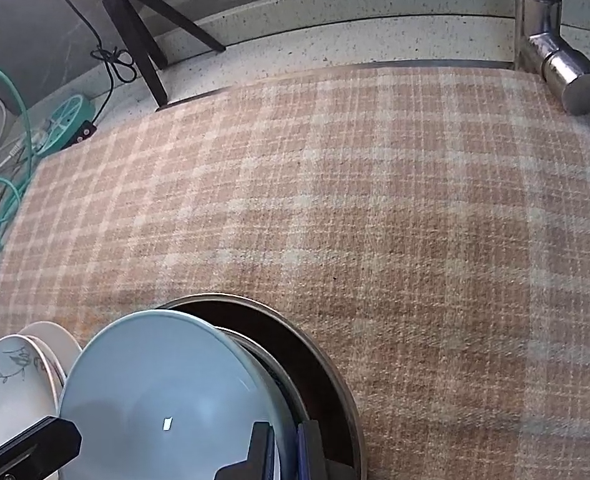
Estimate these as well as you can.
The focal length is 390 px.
With the spot at pixel column 271, row 332 set to zero depth, the spot at pixel column 153, row 287 sits at 0.124 m.
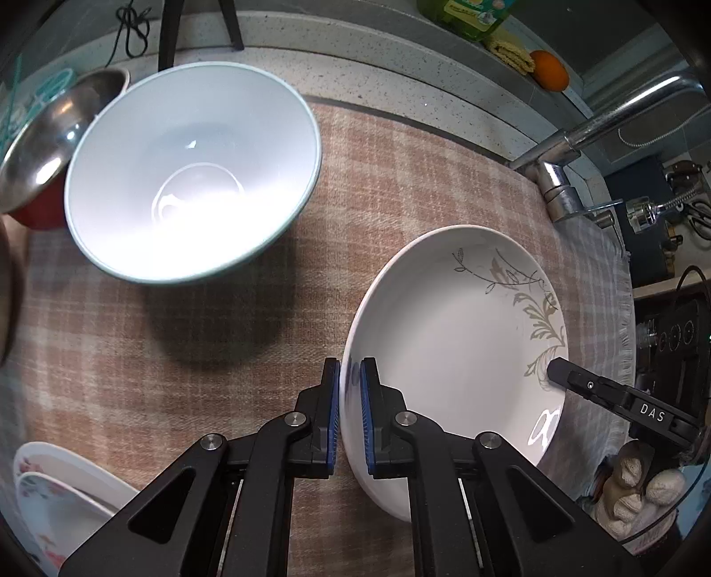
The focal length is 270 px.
With the spot at pixel column 273, row 424 set to zero depth, the spot at pixel column 520, row 390 sits at 0.098 m.
